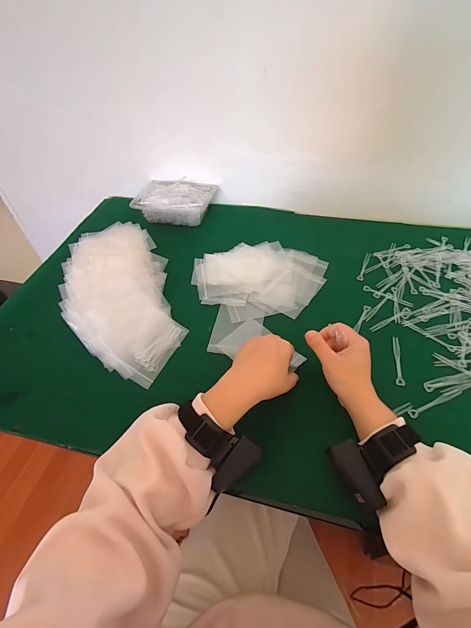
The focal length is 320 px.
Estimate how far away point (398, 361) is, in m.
0.485
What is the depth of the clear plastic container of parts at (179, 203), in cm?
76.6
